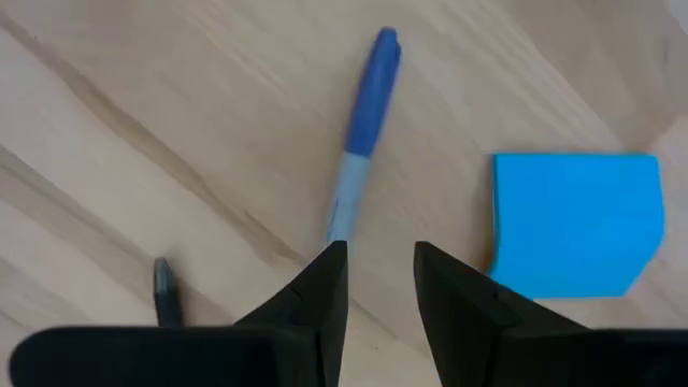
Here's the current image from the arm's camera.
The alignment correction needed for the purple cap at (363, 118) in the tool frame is 0.3 cm to the left and 3.5 cm up.
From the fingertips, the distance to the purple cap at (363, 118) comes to 6.1 cm.
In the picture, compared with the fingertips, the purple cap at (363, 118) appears higher.
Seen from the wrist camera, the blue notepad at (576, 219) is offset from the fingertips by 9.8 cm to the right.
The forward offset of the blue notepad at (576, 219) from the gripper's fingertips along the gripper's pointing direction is 5.1 cm.
